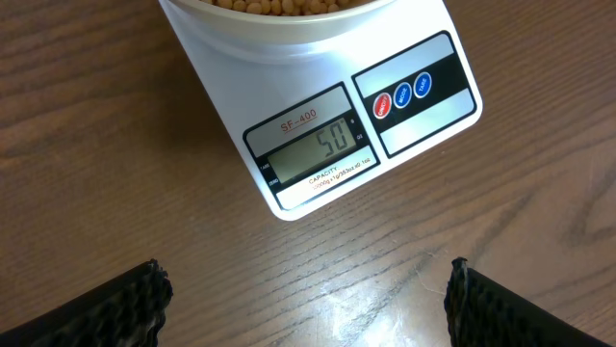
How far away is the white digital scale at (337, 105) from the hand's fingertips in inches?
roughly 4.7 in
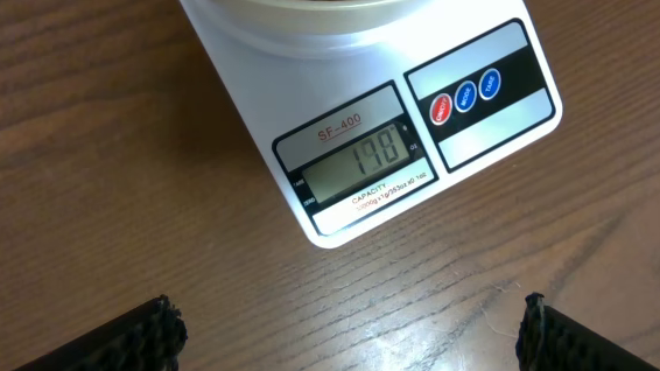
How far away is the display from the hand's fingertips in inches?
roughly 4.3 in
